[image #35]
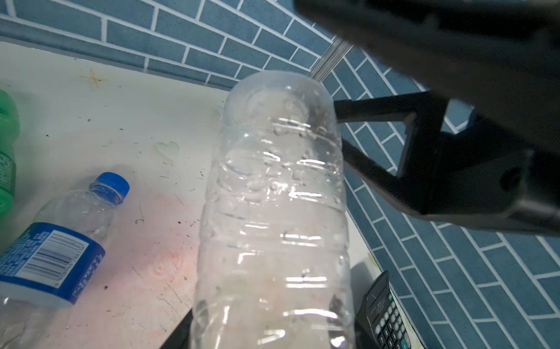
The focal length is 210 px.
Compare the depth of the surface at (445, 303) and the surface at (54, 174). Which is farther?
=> surface at (445, 303)
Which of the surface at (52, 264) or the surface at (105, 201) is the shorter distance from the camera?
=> surface at (52, 264)
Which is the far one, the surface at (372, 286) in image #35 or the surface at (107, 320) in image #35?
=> surface at (372, 286) in image #35
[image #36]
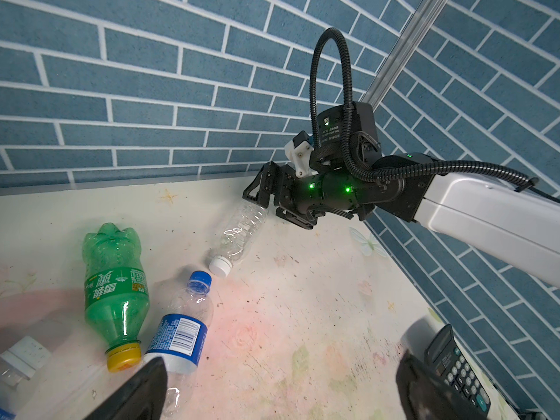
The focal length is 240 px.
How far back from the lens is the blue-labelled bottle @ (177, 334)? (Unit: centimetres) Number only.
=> 25.3
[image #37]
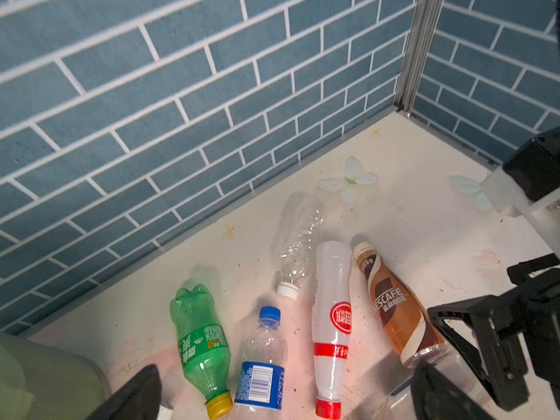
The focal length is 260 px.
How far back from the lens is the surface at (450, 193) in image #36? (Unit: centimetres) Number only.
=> 22.7
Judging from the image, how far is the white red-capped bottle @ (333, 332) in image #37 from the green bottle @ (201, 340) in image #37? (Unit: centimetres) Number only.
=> 16.8
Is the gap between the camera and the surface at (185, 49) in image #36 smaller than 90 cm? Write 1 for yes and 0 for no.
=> 1
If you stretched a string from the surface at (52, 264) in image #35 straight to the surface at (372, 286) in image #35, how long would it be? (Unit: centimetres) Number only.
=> 43.3
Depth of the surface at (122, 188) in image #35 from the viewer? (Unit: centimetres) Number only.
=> 21.1
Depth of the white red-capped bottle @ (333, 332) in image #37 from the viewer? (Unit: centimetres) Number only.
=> 31.3
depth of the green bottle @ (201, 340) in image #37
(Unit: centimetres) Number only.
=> 32.3
